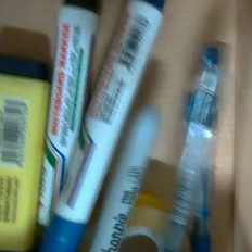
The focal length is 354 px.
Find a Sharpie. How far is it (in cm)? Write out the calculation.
Location: (119, 226)
Edges: (105, 199), (132, 208)
Size in the image = sqrt((132 - 105)^2 + (208 - 199)^2) = 28 px
Real size ≈ 1.2 cm
Distance from the camera = focal length * real size / size in the image = 354 * 1.2 / 28 = 15.2 cm
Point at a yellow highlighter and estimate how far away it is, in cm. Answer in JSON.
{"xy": [11, 172], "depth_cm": 14.7}
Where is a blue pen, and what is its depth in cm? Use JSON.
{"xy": [195, 182], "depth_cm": 17.4}
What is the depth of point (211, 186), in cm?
17.7
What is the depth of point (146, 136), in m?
0.156
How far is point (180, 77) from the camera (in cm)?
16.3
